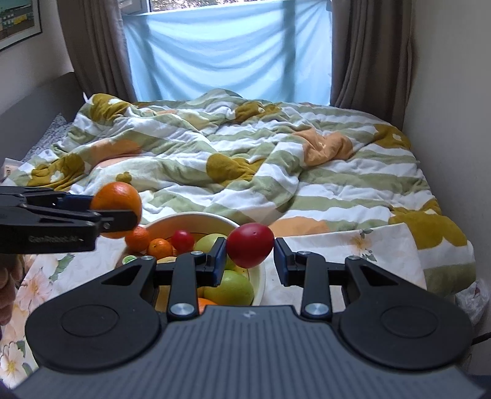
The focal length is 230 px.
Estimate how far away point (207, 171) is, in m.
0.681
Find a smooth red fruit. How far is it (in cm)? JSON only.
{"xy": [250, 245], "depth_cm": 13.4}
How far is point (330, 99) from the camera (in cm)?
120.9
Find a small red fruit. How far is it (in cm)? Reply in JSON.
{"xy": [183, 241], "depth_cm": 28.6}
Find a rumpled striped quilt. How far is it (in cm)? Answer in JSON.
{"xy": [245, 147], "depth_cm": 82.3}
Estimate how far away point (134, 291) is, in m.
0.061
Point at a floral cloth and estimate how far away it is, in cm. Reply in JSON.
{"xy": [384, 245], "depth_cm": 28.2}
